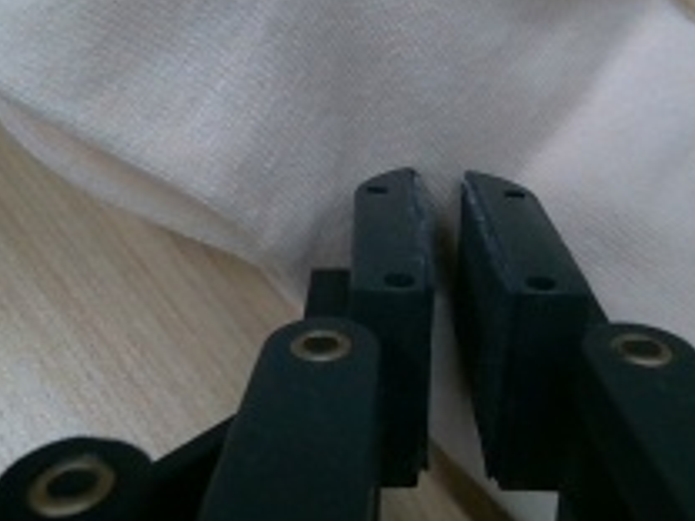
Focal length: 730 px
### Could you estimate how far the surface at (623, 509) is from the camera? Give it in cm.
roughly 6.4 cm

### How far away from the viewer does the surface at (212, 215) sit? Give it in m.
roughly 0.098 m

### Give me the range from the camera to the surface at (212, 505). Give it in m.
roughly 0.051 m

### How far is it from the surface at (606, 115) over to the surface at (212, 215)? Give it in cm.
roughly 6.1 cm

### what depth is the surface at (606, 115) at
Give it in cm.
roughly 10.8 cm

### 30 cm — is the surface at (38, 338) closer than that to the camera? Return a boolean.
true

